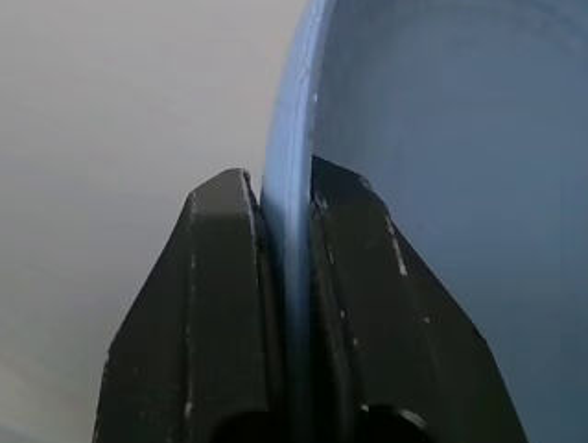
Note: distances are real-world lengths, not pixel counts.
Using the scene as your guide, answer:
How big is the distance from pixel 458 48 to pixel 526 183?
0.119 feet

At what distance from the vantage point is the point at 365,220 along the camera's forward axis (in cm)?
7.6

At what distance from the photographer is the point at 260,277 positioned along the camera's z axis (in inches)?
2.81

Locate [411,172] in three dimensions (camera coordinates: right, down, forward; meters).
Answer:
(0.022, -0.009, 0.140)

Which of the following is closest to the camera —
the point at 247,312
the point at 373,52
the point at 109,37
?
the point at 247,312

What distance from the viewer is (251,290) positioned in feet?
0.227

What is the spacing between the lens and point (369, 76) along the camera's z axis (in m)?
0.130

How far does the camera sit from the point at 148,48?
75.7 centimetres

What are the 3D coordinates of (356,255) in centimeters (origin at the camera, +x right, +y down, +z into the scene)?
(0.6, 0.3, 7.2)

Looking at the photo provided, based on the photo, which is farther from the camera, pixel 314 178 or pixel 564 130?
pixel 564 130

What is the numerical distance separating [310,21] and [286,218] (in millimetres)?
27

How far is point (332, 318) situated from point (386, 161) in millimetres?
69

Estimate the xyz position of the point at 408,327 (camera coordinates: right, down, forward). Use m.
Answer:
(0.010, 0.009, 0.067)

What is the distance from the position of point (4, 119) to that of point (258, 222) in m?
0.874

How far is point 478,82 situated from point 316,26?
3.22 inches

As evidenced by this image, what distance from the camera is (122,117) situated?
2.739 feet

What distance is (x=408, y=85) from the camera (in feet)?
0.461

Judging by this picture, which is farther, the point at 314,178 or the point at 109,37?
the point at 109,37

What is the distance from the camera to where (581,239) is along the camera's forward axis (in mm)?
178

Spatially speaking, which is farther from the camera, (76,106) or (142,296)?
(76,106)

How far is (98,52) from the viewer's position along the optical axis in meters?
0.767

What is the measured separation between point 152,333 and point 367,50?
7.9 cm

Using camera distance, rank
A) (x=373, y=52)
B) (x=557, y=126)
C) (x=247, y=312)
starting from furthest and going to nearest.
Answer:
(x=557, y=126)
(x=373, y=52)
(x=247, y=312)
